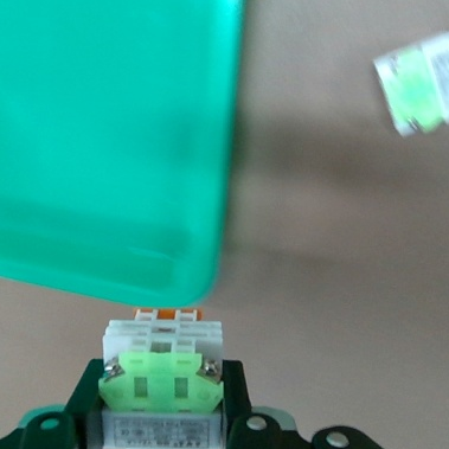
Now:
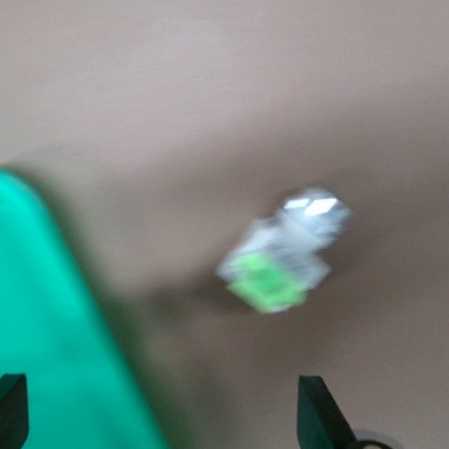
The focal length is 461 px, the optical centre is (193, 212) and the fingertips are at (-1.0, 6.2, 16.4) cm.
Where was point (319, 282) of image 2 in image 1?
out of view
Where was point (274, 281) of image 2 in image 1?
[419, 93]
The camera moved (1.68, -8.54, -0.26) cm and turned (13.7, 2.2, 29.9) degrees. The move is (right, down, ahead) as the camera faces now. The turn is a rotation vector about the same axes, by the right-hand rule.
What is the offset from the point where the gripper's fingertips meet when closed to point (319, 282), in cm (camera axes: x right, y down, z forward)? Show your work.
In image 1: out of view, so can't triangulate
Estimated depth: about 25.6 cm
Right of the camera = (x - centre x) * depth / focal length = (319 - 193) * 25.6 / 461 = 7.0 cm
Down from the camera = (y - centre y) * depth / focal length = (282 - 212) * 25.6 / 461 = 3.9 cm
Offset = (right, down, depth) - fingertips = (7.0, 3.9, 25.6) - (-1.0, 6.2, 16.4) = (8.0, -2.3, 9.2) cm
Between the fingers? no
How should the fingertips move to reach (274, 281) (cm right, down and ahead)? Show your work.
In image 1: (419, 93)
Lens distortion: small
Without the rotation = (419, 93) rotated by (-13.7, -2.2, -29.9) degrees = (331, 117)
Disparity in y = 117 - 281 = -164 px
Pixels from centre = 117 - 212 = -95 px
Depth = (focal length * move down - pixels from centre * move ahead) / disparity = (461 * (-8.54) - (-95) * (-0.26)) / (-164) = (-3936.94 - 24.7) / (-164) = -3961.64 / (-164) = 24.2 cm
Right of the camera = (x - centre x) * depth / focal length = (274 - 193) * 24.2 / 461 = 4.3 cm
Down from the camera = (y - centre y) * depth / focal length = (281 - 212) * 24.2 / 461 = 3.6 cm
Offset = (right, down, depth) - fingertips = (4.3, 3.6, 24.2) - (-1.0, 6.2, 16.4) = (5.3, -2.6, 7.8) cm
Between the fingers? no
